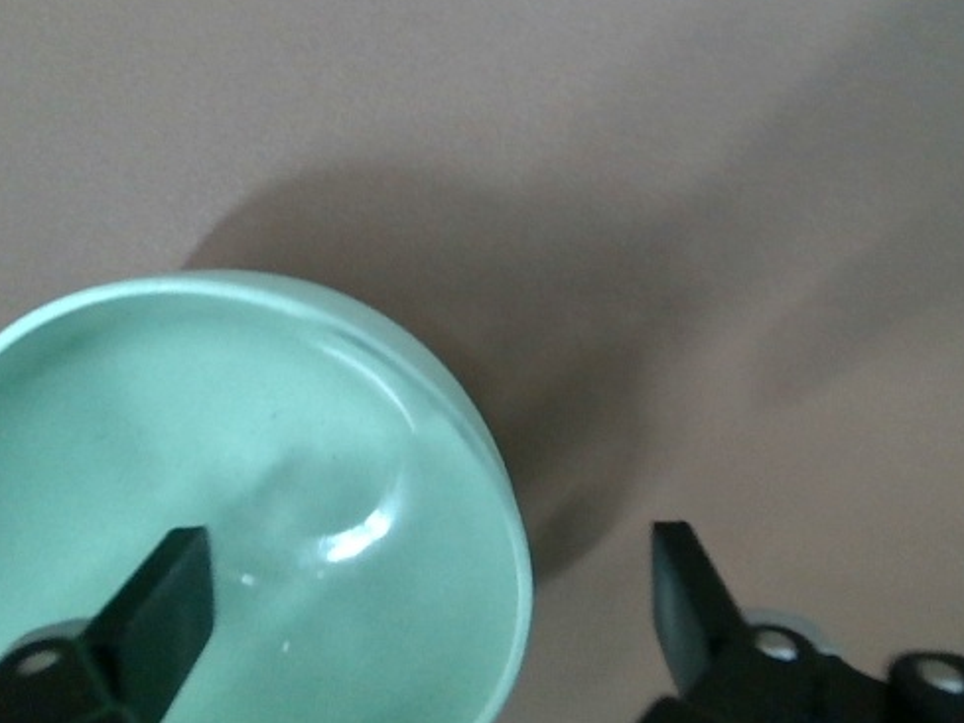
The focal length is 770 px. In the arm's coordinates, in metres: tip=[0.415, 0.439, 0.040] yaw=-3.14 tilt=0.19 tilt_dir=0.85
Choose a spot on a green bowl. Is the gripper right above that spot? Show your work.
Green bowl: at (251, 406)
Where the gripper would land: (447, 494)
Error right in the image ≈ -0.050 m
Error up in the image ≈ 0.016 m
Image right, in the arm's axes = (cos(yaw), sin(yaw)) = (cos(-3.14), sin(-3.14)) = (-1.000, -0.002)
Image up, in the arm's axes = (-sin(yaw), cos(yaw)) = (0.002, -1.000)
Move = error right × image right + error up × image up = -0.050 × (-1.000, -0.002) + 0.016 × (0.002, -1.000) = (0.050, -0.016) m
Target = tip + move = (0.415, 0.439) + (0.050, -0.016) = (0.465, 0.423) m
Length of the move = √(0.050² + (-0.016)²) = 0.052 m
Lined up (within 0.02 m)? 0.052 ≥ 0.02, so no
